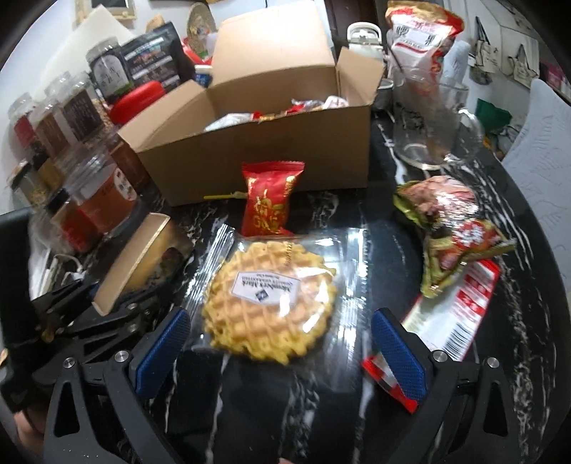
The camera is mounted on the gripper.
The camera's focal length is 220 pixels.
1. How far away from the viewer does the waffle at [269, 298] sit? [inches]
5.0 inches
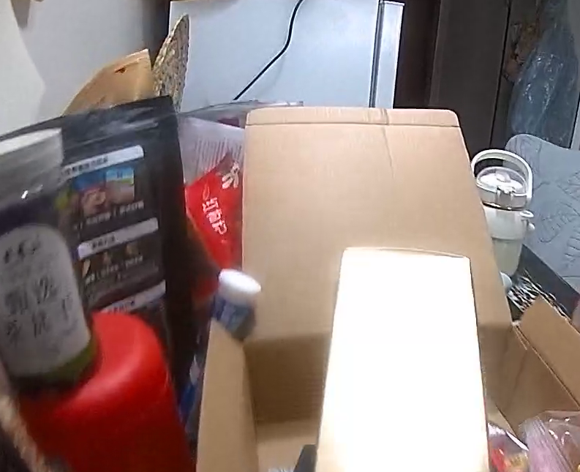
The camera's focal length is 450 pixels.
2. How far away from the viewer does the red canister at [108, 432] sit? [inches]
7.9 inches
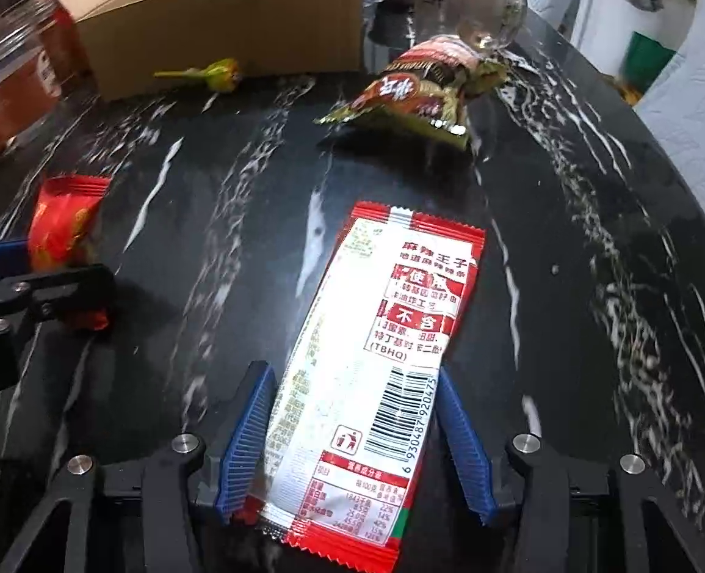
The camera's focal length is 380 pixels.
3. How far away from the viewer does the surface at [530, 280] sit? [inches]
5.9 inches
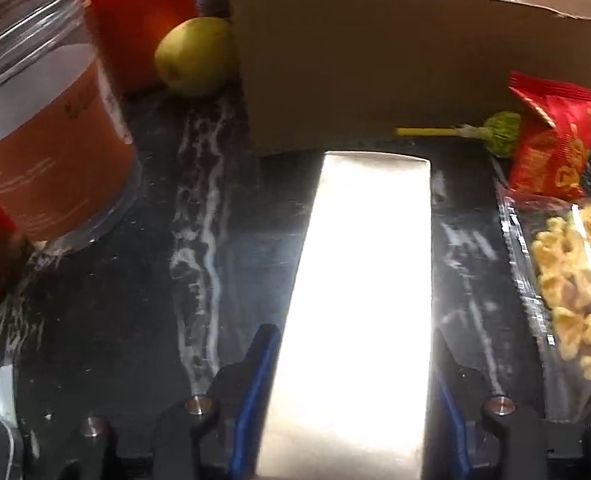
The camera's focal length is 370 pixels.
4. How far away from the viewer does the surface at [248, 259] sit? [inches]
6.0 inches
